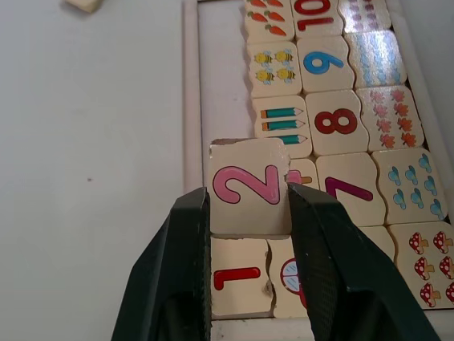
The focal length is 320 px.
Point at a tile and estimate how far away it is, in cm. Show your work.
Pixel: (410, 187)
Edges: (404, 150), (417, 221)
Span in pixels = sqrt((417 - 404)**2 + (221 - 150)**2) = 72 px
Actual span ~ 3.5 cm
Distance = focal length * actual span / span in pixels = 320 * 3.5 / 72 = 15.6 cm
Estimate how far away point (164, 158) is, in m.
0.17
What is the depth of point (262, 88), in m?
0.17
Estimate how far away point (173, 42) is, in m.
0.19
